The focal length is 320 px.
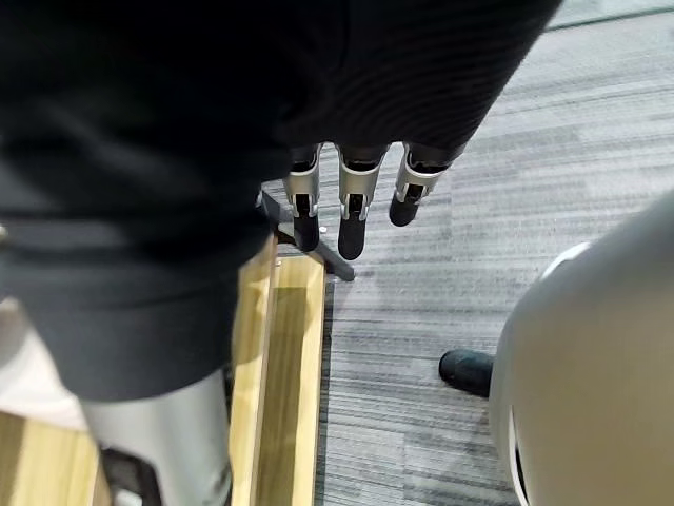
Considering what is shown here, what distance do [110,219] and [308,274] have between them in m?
0.497

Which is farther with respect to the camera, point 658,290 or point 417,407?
point 417,407

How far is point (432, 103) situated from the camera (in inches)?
2.44

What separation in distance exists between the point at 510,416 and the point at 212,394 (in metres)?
0.175

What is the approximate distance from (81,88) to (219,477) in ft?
0.243

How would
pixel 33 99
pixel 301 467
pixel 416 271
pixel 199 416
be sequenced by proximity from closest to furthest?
pixel 33 99
pixel 199 416
pixel 301 467
pixel 416 271

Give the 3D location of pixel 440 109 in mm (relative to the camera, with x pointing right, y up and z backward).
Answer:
(23, 32, -64)

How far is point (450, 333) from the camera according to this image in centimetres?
54.0

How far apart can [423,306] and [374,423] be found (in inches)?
8.69

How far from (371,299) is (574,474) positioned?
1.551ft

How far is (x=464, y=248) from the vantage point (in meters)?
0.564

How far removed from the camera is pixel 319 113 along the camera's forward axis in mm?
59

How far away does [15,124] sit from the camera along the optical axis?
3.5cm

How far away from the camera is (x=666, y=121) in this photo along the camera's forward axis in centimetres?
50.3

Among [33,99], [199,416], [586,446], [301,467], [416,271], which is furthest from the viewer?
[416,271]

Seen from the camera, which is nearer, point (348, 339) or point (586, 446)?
point (586, 446)

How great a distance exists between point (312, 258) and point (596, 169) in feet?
1.640

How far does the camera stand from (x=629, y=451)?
10.3 cm

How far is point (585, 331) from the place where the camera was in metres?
0.099

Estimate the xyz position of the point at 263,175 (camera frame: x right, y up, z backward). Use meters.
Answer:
(-0.011, 0.015, -0.054)

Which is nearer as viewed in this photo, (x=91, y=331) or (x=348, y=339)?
(x=91, y=331)

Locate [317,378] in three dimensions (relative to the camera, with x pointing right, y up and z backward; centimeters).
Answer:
(-1.8, -18.2, -51.0)

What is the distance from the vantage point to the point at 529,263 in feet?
1.720
